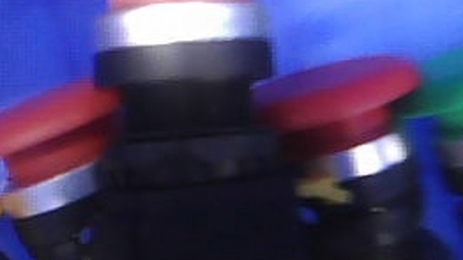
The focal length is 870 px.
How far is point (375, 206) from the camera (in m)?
0.148
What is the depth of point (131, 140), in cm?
12.3
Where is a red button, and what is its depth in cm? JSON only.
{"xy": [327, 108], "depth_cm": 14.3}
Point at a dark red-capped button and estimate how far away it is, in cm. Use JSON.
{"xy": [60, 130], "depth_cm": 13.7}
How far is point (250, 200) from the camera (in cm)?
12.0
